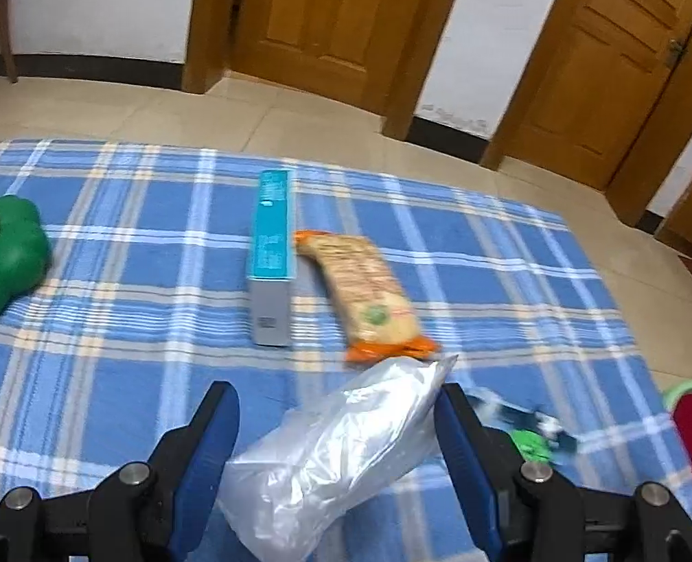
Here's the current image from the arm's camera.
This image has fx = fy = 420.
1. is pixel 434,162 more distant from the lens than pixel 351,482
yes
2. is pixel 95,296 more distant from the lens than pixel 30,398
yes
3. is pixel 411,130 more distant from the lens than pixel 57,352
yes
